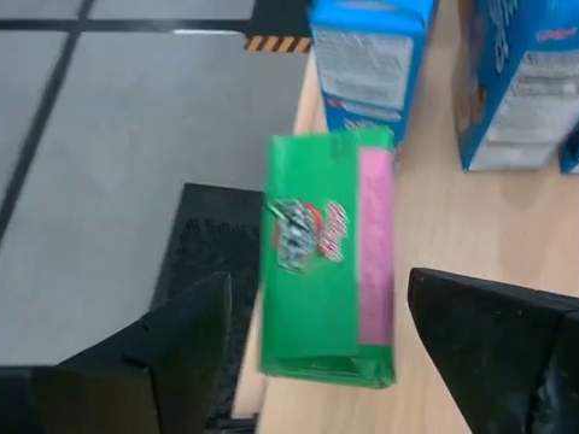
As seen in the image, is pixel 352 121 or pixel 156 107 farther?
pixel 156 107

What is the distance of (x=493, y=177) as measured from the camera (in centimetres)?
23.5

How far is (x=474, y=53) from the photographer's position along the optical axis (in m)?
0.20

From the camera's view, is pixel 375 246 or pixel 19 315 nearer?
pixel 375 246

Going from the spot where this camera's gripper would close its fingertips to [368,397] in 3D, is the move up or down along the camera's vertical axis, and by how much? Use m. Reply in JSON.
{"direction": "down", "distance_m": 0.074}

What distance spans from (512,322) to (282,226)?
0.06m

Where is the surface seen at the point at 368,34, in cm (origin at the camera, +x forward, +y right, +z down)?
(14.3, 2.9, -6.7)

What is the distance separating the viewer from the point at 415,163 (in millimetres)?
247

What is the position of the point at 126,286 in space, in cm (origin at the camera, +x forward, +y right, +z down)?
(134.5, -57.0, 24.2)

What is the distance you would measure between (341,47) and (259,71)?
1.54 metres

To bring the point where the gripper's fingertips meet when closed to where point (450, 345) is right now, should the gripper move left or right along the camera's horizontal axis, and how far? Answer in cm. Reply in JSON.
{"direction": "right", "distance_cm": 2.7}

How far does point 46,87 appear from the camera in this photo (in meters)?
1.77

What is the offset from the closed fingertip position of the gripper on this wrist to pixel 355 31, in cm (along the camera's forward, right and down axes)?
(3.4, 1.6, -8.8)

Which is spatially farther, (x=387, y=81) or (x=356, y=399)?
(x=356, y=399)

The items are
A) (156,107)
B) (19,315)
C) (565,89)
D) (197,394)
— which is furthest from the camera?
(156,107)

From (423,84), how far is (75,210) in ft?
5.06

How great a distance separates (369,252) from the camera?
0.346ft

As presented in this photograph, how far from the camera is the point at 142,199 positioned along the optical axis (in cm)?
146.7

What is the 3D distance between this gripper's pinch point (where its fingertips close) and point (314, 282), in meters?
0.007

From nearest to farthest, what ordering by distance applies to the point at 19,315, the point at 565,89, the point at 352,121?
the point at 565,89
the point at 352,121
the point at 19,315

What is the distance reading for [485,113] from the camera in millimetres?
187

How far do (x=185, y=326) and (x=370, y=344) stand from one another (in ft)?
0.16

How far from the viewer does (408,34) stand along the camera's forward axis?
138mm

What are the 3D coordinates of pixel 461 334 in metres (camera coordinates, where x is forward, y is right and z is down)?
(0.079, 0.035, 0.024)

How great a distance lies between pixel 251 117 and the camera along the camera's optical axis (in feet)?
4.99

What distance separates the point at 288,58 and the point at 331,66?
1.55m

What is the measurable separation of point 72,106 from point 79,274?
0.79 metres
